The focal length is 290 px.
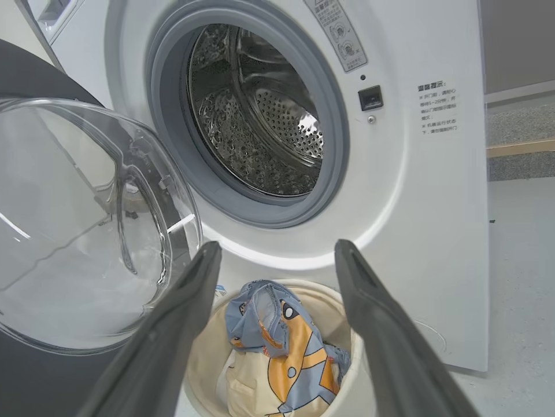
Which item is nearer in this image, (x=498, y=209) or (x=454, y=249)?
(x=454, y=249)

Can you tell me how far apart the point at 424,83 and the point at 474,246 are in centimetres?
19.1

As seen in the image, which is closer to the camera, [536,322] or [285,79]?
[536,322]

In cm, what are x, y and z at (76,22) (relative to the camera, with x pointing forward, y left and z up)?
(42.0, 31.0, 28.5)

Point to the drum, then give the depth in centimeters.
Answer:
[269,127], 76.8 centimeters

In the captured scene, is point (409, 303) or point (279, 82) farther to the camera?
point (279, 82)

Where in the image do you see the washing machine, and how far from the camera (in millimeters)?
(430, 232), 332 millimeters

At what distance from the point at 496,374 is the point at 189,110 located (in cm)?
68.6

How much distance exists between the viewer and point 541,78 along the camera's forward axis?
2.945ft

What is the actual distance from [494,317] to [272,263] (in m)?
0.432

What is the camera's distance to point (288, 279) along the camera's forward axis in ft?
1.768

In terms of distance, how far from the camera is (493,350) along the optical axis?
483 millimetres

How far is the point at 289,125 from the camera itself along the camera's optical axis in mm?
747

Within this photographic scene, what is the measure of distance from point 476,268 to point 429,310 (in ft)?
0.356

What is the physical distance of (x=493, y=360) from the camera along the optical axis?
1.540 feet

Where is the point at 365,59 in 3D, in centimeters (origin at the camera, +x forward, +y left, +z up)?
(27.7, -8.6, 14.7)

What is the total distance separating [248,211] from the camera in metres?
0.518

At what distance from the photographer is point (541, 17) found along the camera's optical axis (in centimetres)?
81.3

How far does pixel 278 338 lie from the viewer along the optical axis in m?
0.404
